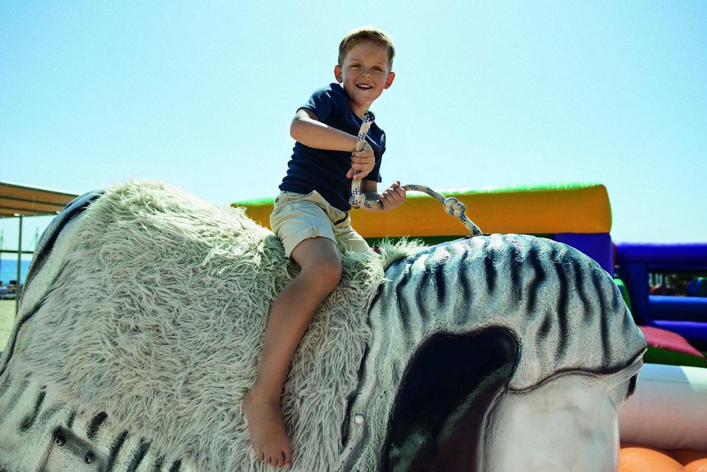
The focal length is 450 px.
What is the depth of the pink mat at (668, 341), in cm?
229.5
